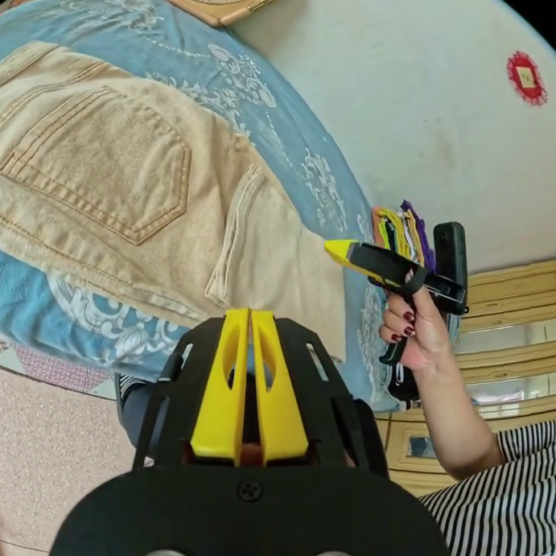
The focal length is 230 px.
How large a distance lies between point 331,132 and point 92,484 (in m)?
2.131

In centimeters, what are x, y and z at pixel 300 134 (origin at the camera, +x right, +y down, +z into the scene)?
(10.0, -56.6, 81.8)

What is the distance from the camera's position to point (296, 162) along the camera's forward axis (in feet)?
2.328

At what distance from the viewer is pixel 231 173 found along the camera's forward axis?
392 mm

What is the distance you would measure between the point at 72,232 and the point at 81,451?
988mm

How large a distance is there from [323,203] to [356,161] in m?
0.797

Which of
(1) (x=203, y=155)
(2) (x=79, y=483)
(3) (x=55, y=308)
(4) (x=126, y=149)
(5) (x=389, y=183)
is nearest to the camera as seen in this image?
(3) (x=55, y=308)

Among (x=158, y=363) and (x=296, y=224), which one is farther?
(x=296, y=224)

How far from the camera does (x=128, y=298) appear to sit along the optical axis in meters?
0.197

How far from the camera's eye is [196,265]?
11.59 inches

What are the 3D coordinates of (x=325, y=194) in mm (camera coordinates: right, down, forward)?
(183, -321, 847)

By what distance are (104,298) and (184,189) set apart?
0.606 ft

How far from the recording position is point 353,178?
4.395 feet

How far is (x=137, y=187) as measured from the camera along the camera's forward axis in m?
0.237

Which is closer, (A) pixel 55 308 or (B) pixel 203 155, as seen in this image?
(A) pixel 55 308

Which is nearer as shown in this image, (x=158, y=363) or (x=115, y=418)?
(x=158, y=363)

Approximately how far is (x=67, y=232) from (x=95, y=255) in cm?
3.6

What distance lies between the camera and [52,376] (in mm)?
524

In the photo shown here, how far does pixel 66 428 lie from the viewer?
48.6 cm

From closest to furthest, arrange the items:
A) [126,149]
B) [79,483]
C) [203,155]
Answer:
[126,149], [203,155], [79,483]

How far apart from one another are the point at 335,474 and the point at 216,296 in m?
0.271

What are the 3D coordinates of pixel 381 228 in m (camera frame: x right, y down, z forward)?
(0.652, -0.323, 1.366)

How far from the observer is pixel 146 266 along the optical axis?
229mm
